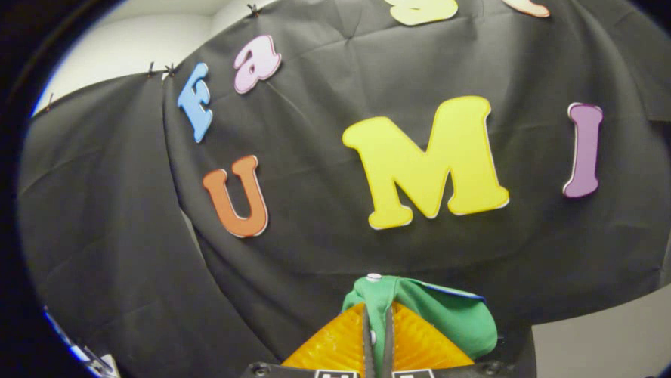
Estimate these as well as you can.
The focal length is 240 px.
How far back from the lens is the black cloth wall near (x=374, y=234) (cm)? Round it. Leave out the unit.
65
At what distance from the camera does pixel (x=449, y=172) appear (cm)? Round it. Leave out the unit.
52
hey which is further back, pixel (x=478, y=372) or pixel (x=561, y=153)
pixel (x=561, y=153)
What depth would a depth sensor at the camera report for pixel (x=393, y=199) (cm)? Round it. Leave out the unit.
59
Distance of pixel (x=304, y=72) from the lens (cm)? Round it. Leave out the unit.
64
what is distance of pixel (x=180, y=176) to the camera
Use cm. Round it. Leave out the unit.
92
